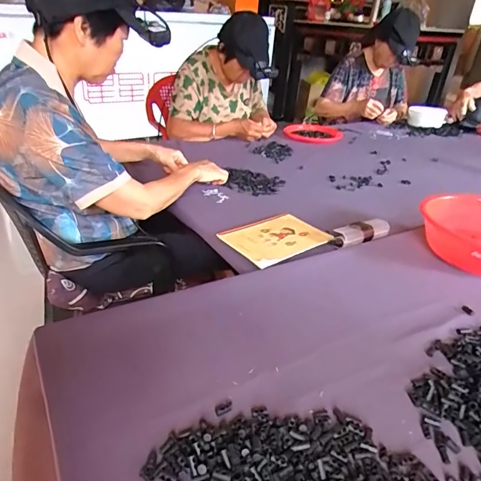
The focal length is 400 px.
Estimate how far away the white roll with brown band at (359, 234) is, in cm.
86.3
